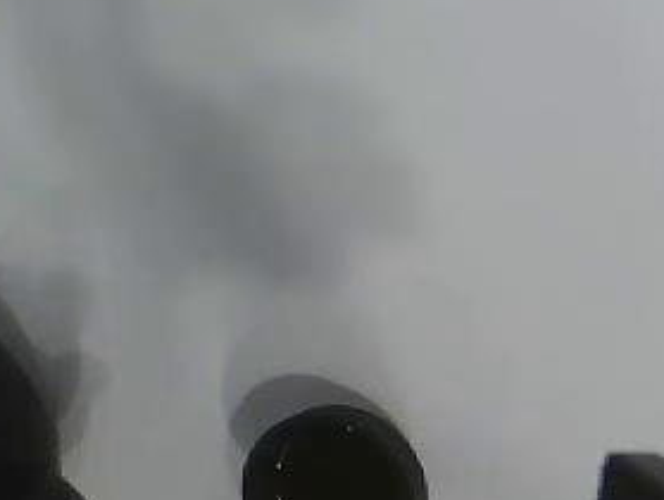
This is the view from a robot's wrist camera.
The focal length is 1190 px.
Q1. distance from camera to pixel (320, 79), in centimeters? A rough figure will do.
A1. about 33 centimeters

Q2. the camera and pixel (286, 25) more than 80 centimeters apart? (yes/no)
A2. no

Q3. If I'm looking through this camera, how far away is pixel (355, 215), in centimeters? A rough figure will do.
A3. about 33 centimeters

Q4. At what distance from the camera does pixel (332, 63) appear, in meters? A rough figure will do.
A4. about 0.33 meters

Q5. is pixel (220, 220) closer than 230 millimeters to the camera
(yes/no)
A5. no

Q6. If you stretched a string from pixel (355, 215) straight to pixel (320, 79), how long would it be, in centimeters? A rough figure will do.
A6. about 4 centimeters

